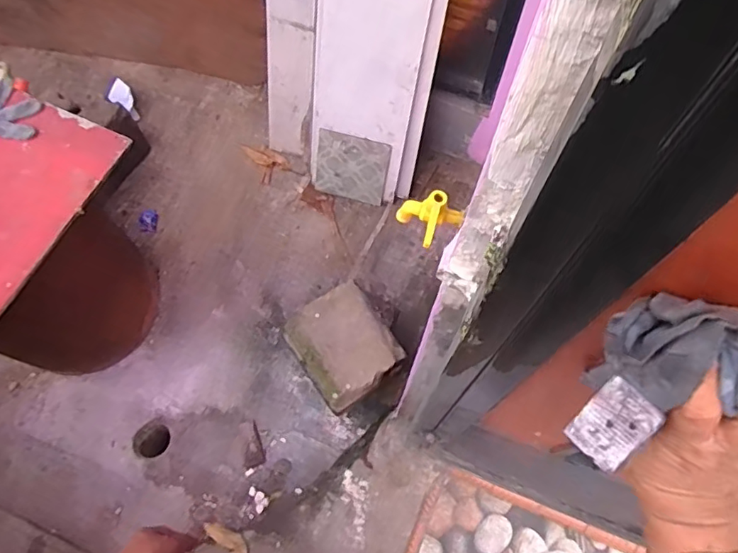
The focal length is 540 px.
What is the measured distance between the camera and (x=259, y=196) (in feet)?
4.70

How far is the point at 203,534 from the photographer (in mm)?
1119

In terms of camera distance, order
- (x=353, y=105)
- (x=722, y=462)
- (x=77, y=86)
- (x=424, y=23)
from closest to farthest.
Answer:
(x=722, y=462) < (x=424, y=23) < (x=353, y=105) < (x=77, y=86)

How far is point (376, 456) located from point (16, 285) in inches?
28.80

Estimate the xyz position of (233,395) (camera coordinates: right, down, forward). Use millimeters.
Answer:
(-310, 272, 1251)

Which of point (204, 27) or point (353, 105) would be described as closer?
point (353, 105)

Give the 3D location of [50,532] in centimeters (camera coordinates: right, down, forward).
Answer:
(-63.0, 50.5, 109.7)

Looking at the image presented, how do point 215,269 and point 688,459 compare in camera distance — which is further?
point 215,269

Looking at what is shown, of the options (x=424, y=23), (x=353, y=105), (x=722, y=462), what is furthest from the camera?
(x=353, y=105)

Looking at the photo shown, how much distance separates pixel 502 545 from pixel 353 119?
0.98 m

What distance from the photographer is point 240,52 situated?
1.54m

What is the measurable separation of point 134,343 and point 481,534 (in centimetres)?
85.7

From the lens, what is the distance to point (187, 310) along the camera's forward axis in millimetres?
1303

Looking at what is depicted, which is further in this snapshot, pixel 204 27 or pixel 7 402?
pixel 204 27

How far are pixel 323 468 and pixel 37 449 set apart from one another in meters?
0.60

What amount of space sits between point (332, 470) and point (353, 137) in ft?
2.56

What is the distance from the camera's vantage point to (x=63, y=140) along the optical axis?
844 millimetres

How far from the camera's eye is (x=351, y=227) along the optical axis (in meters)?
1.40

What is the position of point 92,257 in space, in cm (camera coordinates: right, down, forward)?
(-48.4, -3.5, 95.2)

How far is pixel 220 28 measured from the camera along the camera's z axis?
4.829 ft

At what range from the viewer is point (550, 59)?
0.782 ft

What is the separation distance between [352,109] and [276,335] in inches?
22.59

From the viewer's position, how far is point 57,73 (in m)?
1.50
